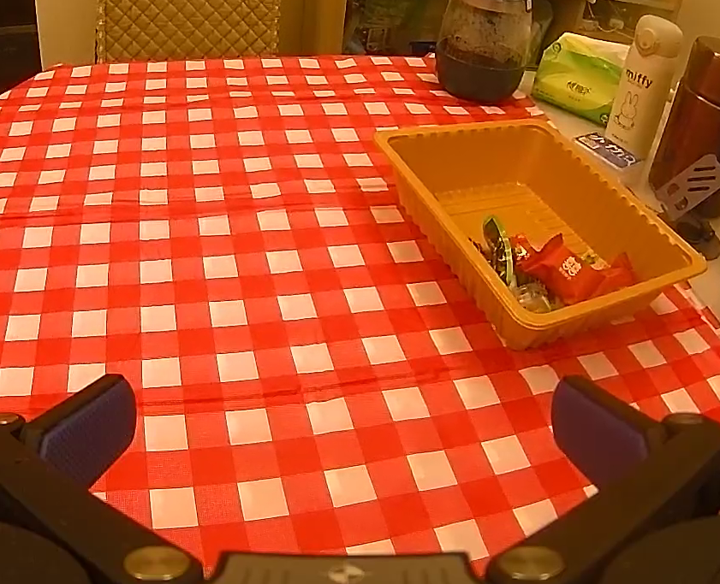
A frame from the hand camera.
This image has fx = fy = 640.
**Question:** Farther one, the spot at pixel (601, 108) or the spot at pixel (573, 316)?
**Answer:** the spot at pixel (601, 108)

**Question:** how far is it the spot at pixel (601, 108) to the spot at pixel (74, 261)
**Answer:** 70.6 cm

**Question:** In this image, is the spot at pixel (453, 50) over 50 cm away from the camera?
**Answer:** yes

